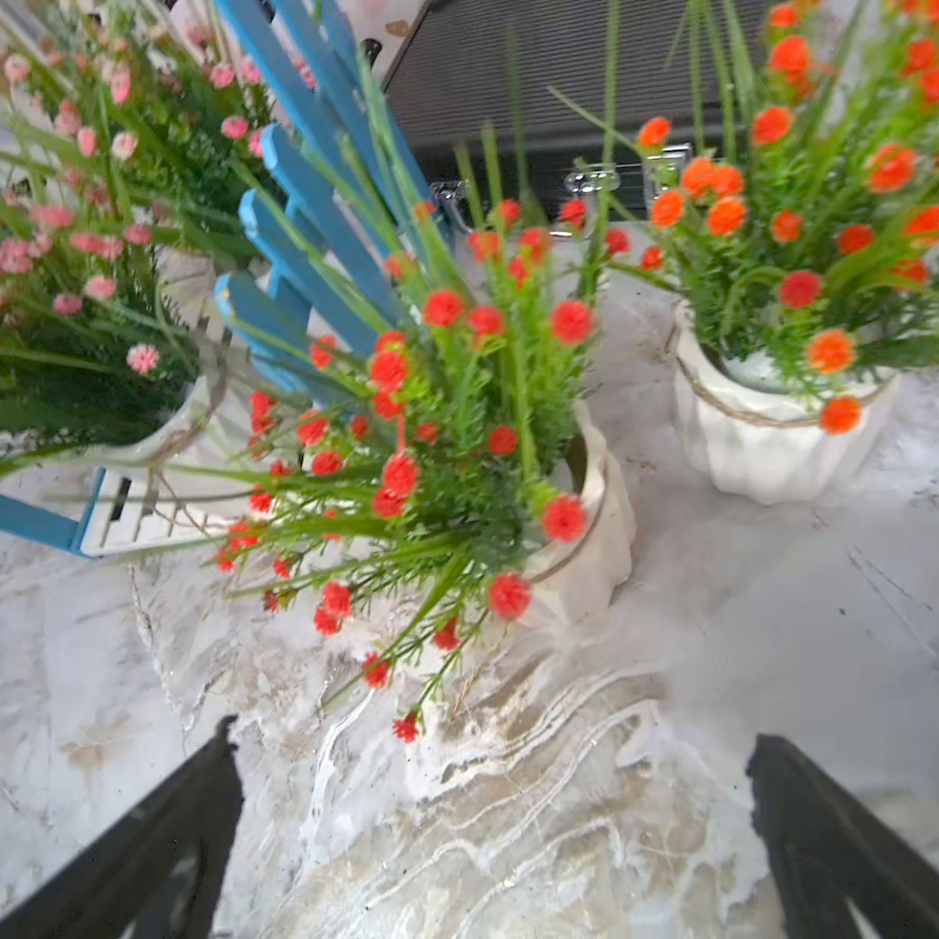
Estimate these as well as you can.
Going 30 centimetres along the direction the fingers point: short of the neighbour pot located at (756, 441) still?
no
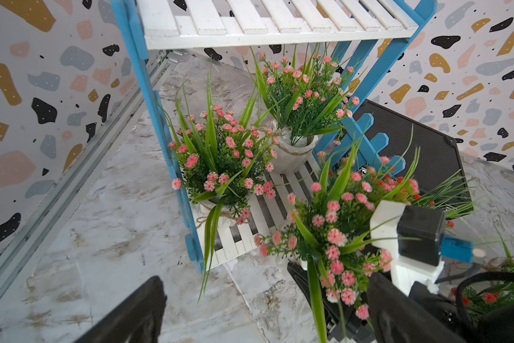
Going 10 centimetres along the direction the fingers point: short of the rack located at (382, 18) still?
yes
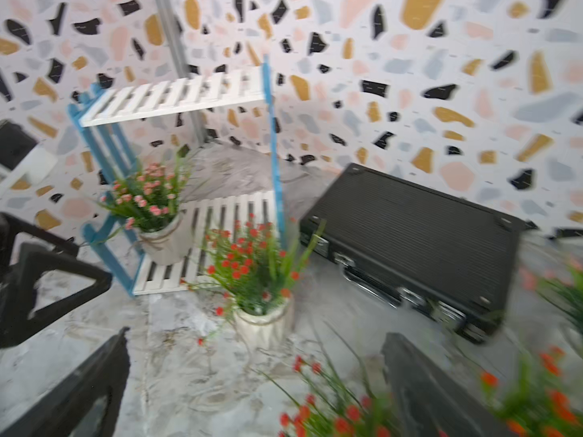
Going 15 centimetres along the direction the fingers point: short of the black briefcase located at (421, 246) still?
yes
